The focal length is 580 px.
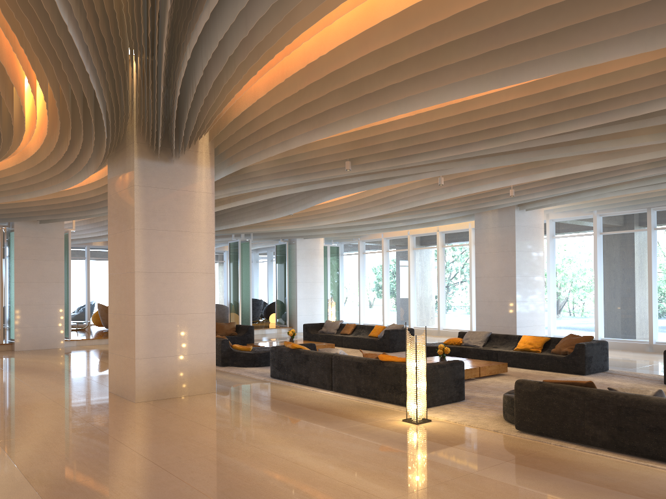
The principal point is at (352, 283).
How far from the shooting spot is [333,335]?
16.0m

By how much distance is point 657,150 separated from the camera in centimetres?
843

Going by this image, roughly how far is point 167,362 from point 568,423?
5.64m

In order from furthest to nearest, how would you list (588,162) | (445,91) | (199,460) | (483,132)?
(588,162) > (483,132) > (445,91) > (199,460)

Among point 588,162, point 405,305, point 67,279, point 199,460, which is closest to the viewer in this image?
point 199,460

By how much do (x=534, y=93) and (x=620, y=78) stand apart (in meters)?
1.00

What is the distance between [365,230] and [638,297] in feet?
28.8

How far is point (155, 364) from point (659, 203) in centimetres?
1176

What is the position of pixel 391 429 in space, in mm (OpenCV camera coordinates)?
(434, 1671, 6546)

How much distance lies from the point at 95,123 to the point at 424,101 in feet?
18.6

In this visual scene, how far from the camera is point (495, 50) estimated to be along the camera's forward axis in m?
5.25

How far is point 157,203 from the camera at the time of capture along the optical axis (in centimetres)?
850

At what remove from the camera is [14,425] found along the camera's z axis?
273 inches

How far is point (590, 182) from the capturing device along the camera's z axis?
35.9ft

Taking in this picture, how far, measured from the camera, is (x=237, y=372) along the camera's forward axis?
36.4 ft

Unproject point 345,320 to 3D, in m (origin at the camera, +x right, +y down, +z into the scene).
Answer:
(-0.30, 1.55, 23.54)

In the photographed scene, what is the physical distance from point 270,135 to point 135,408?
4.18 m

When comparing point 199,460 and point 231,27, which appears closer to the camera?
point 231,27

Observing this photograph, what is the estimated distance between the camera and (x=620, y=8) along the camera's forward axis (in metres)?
4.30

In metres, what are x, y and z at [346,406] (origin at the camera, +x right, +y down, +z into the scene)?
(-0.08, 1.69, 7.88)

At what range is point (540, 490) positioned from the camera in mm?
4535

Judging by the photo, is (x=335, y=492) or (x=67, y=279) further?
(x=67, y=279)

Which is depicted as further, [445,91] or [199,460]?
[445,91]
